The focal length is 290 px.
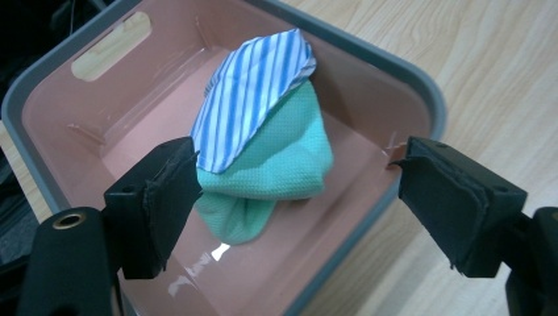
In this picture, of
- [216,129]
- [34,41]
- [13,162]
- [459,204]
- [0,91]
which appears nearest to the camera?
[459,204]

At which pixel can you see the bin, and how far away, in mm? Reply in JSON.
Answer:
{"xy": [78, 111], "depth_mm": 260}

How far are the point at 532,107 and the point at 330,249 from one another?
192 millimetres

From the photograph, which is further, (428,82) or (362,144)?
(362,144)

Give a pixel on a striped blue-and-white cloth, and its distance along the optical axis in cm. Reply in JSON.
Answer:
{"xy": [253, 95], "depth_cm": 18.5}

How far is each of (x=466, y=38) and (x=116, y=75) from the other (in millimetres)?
328

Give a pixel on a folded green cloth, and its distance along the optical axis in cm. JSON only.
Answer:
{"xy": [283, 158], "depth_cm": 18.8}

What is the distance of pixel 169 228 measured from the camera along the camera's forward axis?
0.260ft

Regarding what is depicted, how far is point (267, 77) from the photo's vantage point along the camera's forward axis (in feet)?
0.62

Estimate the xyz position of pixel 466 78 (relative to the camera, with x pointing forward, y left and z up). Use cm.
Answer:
(24.2, -16.0, 6.8)

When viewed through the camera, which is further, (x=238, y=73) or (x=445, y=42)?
(x=445, y=42)

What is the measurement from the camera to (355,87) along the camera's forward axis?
0.20 metres

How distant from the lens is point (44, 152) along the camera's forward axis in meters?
0.20

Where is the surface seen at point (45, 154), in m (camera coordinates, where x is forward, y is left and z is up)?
(0.200, 0.165, 0.003)

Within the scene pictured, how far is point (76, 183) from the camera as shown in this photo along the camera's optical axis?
20.4 cm

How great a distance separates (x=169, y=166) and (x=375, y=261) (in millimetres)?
166

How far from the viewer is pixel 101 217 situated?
0.07 m

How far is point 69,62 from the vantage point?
0.785 ft

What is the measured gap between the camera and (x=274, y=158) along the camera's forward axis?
0.19 meters

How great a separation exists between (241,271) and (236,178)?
79 mm
